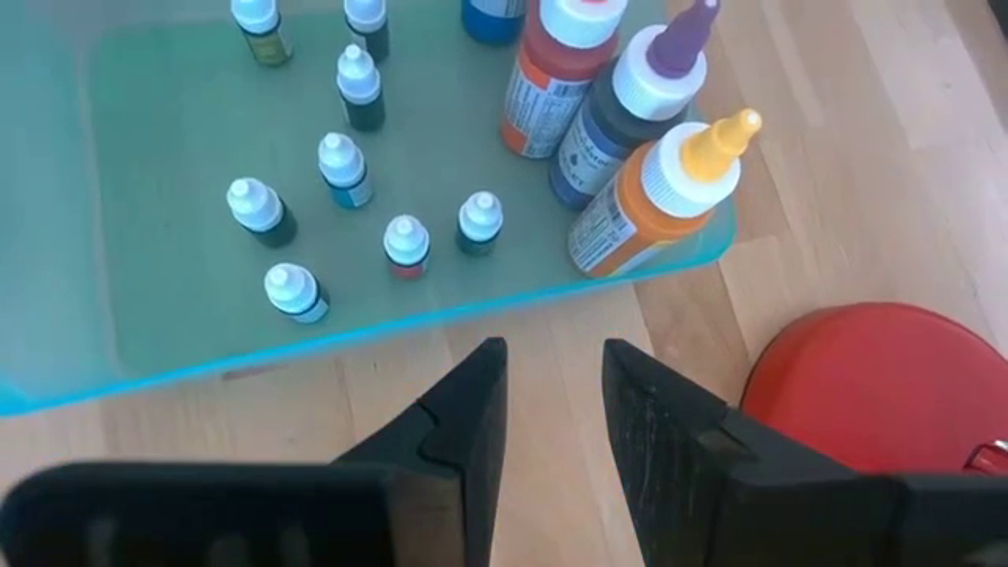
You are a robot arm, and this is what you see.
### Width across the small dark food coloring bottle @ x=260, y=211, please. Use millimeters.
roughly 17 mm

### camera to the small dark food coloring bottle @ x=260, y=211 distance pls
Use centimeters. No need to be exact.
roughly 19 cm

